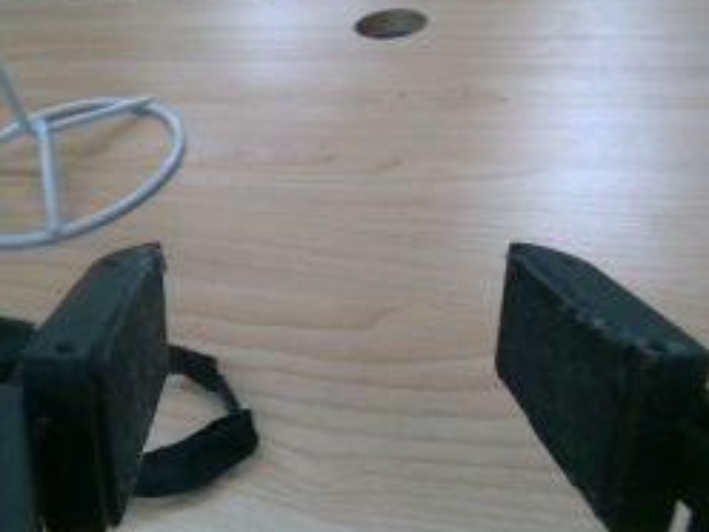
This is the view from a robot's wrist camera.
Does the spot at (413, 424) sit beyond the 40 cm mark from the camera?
no
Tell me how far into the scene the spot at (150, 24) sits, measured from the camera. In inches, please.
18.6
